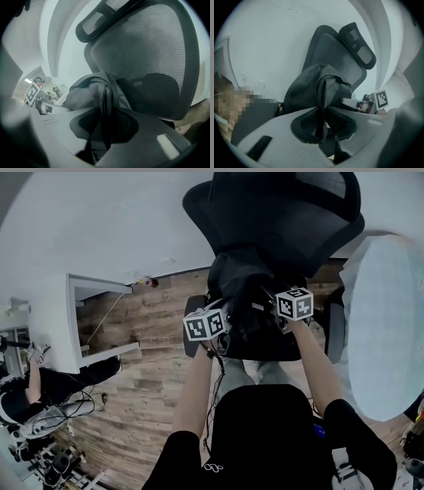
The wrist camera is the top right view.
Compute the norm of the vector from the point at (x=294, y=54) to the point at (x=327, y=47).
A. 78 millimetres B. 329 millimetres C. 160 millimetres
C. 160 millimetres
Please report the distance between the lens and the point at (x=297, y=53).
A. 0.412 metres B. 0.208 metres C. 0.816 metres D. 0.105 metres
B. 0.208 metres
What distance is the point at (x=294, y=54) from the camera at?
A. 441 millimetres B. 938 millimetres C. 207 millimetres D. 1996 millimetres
C. 207 millimetres
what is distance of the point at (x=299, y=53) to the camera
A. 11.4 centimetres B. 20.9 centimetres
B. 20.9 centimetres
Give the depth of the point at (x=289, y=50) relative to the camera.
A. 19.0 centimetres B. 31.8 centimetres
A. 19.0 centimetres
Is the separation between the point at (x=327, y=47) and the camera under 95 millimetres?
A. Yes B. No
B. No
